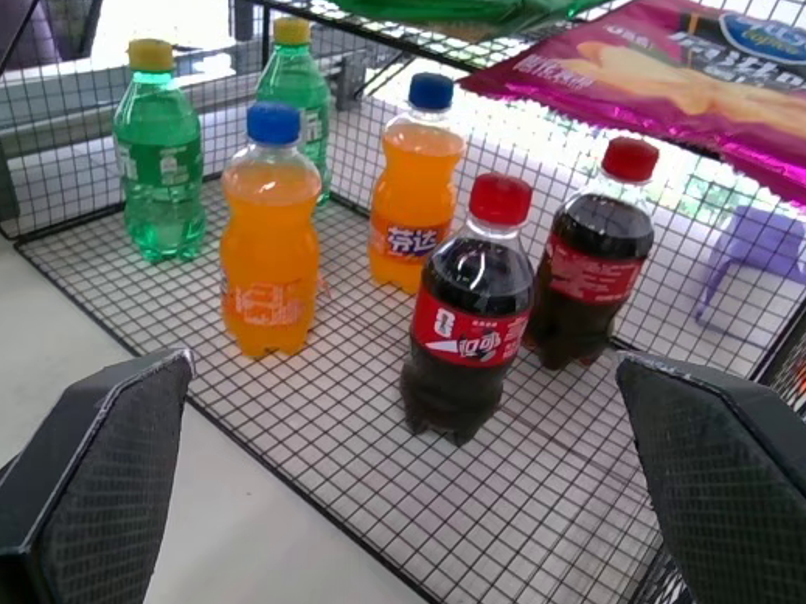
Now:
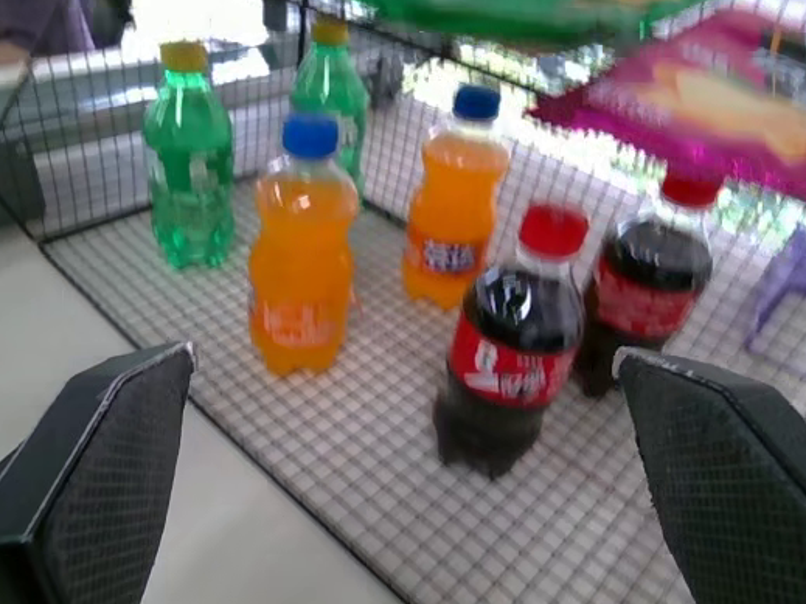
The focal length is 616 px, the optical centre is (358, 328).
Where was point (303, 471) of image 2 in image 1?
[280, 444]
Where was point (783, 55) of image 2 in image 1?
[699, 37]
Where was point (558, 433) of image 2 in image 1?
[521, 403]
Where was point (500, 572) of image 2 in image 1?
[469, 527]
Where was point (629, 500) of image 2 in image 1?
[590, 460]
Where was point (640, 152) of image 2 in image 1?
[567, 116]
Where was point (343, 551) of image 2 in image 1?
[319, 514]
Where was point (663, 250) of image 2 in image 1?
[607, 223]
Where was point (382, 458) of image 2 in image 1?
[357, 430]
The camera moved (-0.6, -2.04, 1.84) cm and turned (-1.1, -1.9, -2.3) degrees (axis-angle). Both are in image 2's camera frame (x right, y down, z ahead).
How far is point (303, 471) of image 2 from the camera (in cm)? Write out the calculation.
In image 1: (280, 444)
Lens distortion: small
Without the rotation = (280, 444) rotated by (1.1, 1.9, 2.3) degrees = (297, 429)
Parallax in y = 429 − 471 = -42 px
Pixels from centre = 429 − 328 = 101 px
Depth = (focal length × move down − pixels from centre × move ahead) ÷ parallax = (616 × (-2.04) − 101 × 1.84) ÷ (-42) = (-1256.64 − 185.84) ÷ (-42) = -1442.48 ÷ (-42) = 34.3 cm
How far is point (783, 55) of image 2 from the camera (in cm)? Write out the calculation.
In image 1: (699, 37)
Lens distortion: small
Without the rotation = (699, 37) rotated by (1.1, 1.9, 2.3) degrees = (742, 31)
Parallax in x = 742 − 783 = -41 px
Pixels from centre = 742 − 358 = 384 px
Depth = (focal length × move right − pixels from centre × move ahead) ÷ parallax = (616 × (-0.6) − 384 × 1.84) ÷ (-41) = (-369.6 − 706.56) ÷ (-41) = -1076.16 ÷ (-41) = 26.2 cm
